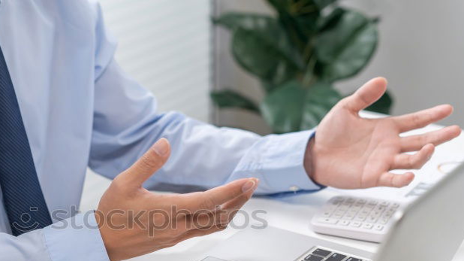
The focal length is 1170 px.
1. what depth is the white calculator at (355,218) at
58.1in.
